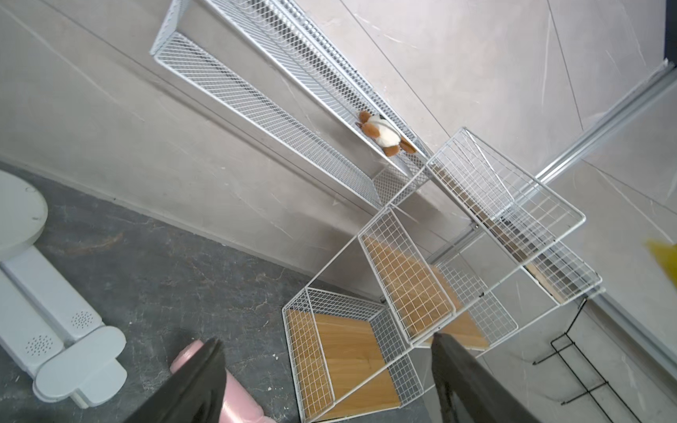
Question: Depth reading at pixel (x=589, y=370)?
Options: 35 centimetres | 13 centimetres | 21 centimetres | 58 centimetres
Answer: 58 centimetres

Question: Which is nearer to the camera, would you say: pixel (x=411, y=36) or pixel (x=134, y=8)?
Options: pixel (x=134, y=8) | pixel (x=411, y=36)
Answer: pixel (x=134, y=8)

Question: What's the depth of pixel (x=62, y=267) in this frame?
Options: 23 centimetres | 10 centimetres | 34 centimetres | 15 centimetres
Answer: 34 centimetres

